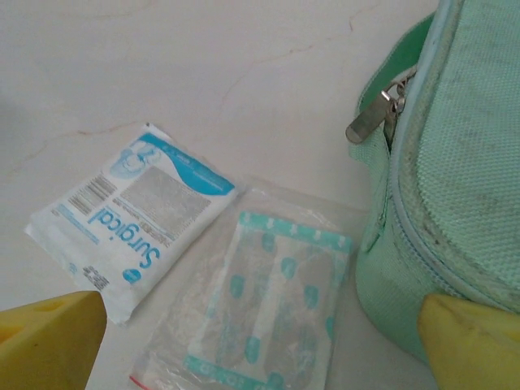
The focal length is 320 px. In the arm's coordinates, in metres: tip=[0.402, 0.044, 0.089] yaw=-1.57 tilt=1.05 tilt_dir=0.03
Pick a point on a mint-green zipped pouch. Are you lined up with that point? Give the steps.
Mint-green zipped pouch: at (463, 154)
Spot straight below the gripper: (269, 346)
Offset right in the picture: about 0.066 m
Offset up in the picture: about 0.045 m
Picture right, in the arm's axes = (cos(yaw), sin(yaw)) = (cos(-1.57), sin(-1.57)) = (0.001, -1.000)
Picture up, in the arm's axes = (-sin(yaw), cos(yaw)) = (1.000, 0.001)
Move = offset right * picture right + offset up * picture up = 0.066 * (0.001, -1.000) + 0.045 * (1.000, 0.001) = (0.045, -0.066) m
Goal = tip + move = (0.402, 0.044) + (0.045, -0.066) = (0.447, -0.022) m
Distance to move = sqrt(0.045^2 + (-0.066)^2) = 0.080 m
Lined up (within 0.02 m)? 0.080 >= 0.02, so no
